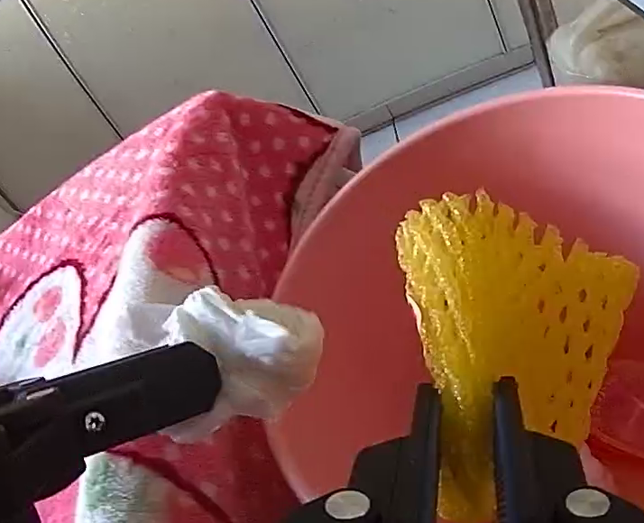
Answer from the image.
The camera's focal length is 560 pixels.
- Please tell me the depth of the point at <73, 395> as seen from the camera. Roughly is fine.
- As far as I can tell, the point at <73, 395> is 12 cm from the camera.
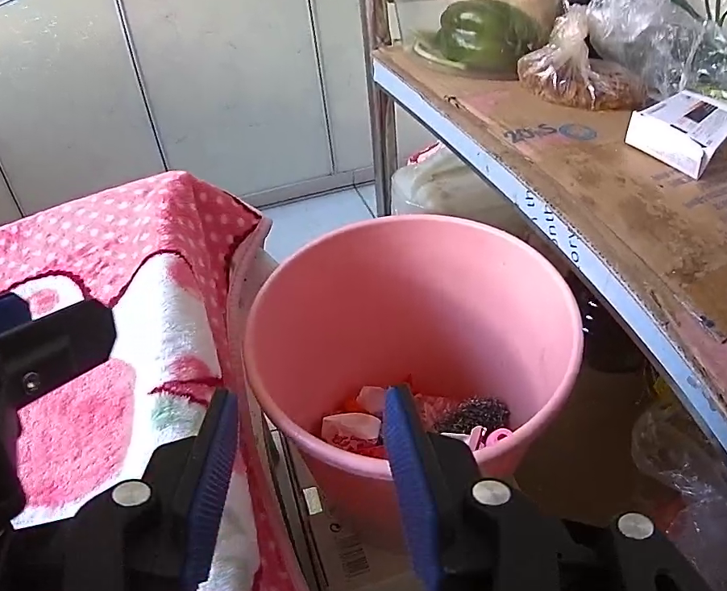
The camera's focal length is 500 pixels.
- Please tell me the depth of the point at <674, 348> as seen from the camera. Roughly is fine.
- As far as I can tell, the point at <674, 348> is 23 cm from the camera.
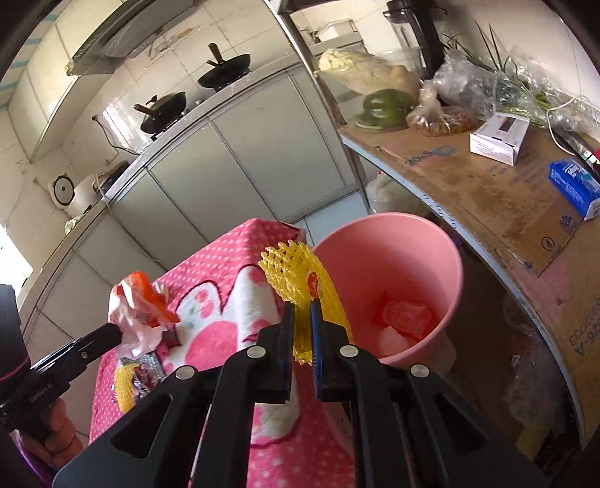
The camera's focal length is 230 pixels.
- Please tell me the depth of the point at <281, 428> as seen from the camera. Roughly is fine.
- As far as I can tell, the point at <281, 428> is 16 cm from the camera.
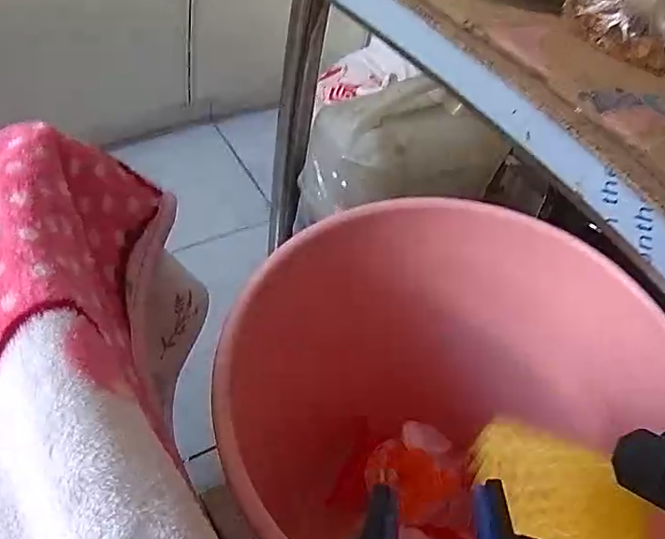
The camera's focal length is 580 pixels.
- Please tell me the depth of the point at <630, 8> as seen from the camera. Roughly is fine.
- As far as I can tell, the point at <630, 8> is 32 cm from the camera.
